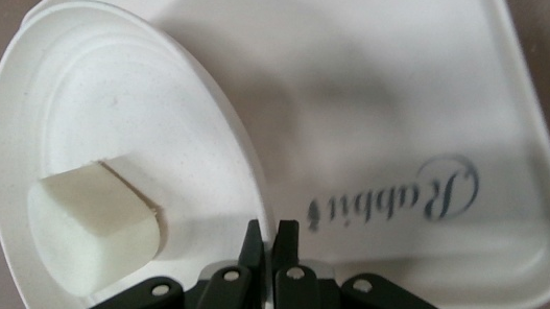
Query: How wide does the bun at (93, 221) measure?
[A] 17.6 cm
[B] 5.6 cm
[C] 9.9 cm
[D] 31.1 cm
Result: [B]
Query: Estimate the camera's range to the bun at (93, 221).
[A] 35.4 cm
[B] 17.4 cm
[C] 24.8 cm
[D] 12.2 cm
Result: [B]
